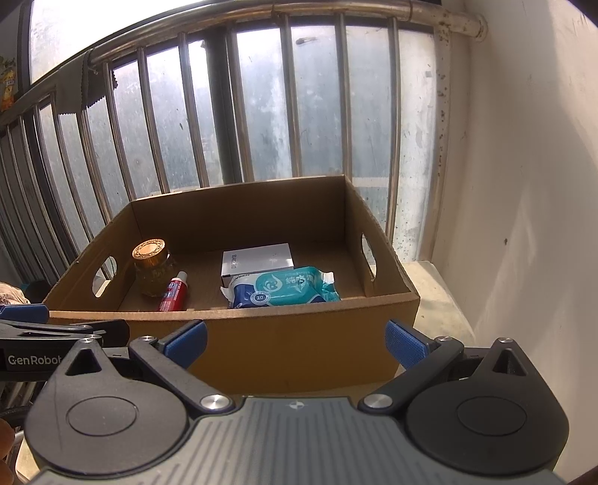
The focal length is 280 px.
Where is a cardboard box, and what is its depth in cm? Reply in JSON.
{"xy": [275, 256], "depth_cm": 38.0}
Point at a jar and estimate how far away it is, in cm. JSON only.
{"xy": [154, 263], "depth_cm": 35.0}
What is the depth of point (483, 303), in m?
0.594
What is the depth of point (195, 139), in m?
0.585
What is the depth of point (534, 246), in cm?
39.9
